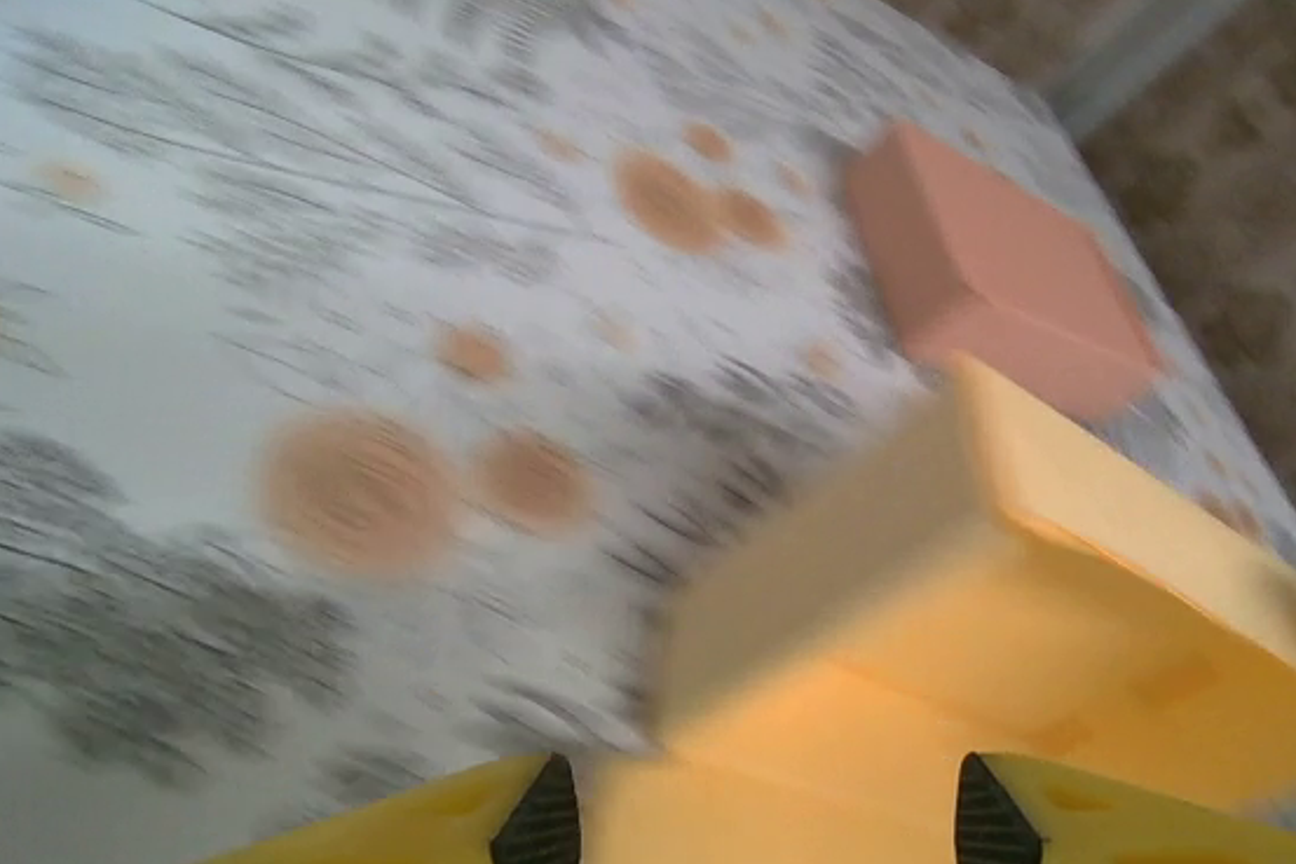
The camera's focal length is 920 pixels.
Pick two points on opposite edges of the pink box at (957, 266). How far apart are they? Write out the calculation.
Actual size ≈ 16.8 cm
Opposite edges: (848, 205), (1155, 376)
Apparent size = √((1155 - 848)² + (376 - 205)²) = 351 px
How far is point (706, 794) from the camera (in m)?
0.207
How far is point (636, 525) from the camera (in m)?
0.240
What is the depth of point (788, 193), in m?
0.388
